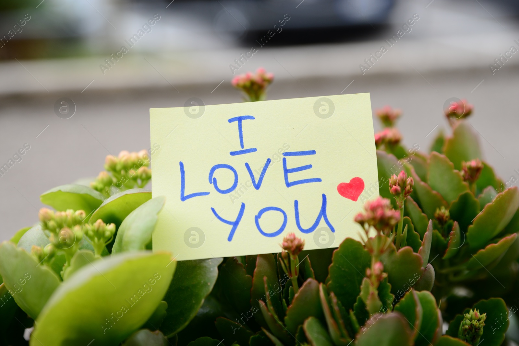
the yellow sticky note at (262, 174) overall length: 82 mm.
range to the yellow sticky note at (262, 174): 217 mm.
